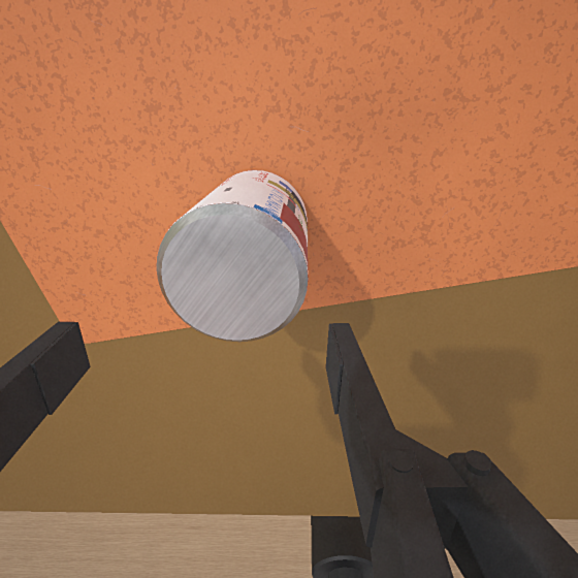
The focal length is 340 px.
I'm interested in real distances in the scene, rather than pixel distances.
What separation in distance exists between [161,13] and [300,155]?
11.7 cm

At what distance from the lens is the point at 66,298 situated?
0.988ft

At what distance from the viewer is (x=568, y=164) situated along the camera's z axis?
235 millimetres

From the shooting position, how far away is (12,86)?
22.8 centimetres

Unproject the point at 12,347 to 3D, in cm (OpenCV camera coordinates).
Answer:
(-26.6, 5.6, 33.0)

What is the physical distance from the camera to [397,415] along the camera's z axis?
349mm

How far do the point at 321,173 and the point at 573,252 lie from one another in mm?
203

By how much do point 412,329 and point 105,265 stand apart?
0.267 metres

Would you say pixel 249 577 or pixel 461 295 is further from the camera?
pixel 249 577

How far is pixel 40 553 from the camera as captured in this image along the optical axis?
204.6 cm

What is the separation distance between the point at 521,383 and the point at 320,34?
0.336 meters

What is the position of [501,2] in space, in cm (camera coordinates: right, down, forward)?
(12.2, -16.5, 19.8)

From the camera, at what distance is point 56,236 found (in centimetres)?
27.5

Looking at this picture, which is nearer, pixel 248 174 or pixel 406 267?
pixel 248 174

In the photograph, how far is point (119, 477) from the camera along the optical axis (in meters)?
0.414

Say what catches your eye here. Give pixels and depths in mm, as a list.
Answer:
- can (237, 259): 158 mm

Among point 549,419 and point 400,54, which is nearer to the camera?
point 400,54

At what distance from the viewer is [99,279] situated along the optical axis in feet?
0.954
